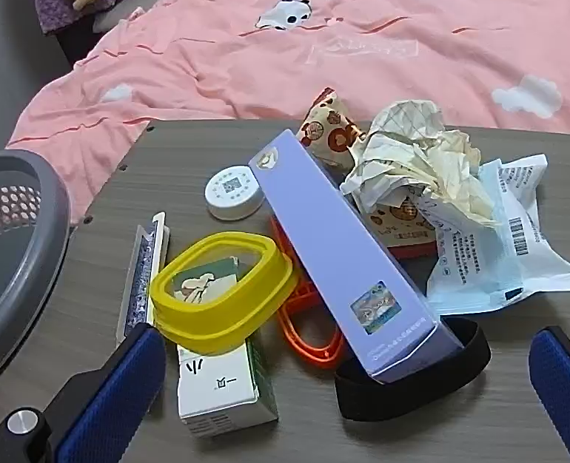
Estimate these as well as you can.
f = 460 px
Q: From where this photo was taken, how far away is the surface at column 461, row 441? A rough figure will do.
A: About 17 cm from the camera.
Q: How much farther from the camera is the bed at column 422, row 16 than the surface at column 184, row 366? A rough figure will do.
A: About 36 cm.
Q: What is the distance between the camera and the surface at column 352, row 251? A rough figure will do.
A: The depth is 18 cm.
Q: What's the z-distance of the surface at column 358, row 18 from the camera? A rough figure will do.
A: 60 cm or so.
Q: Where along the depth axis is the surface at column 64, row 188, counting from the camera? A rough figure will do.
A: Around 34 cm.
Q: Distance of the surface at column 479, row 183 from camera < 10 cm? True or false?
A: false
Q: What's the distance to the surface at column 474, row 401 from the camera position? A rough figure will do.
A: It's about 18 cm away.
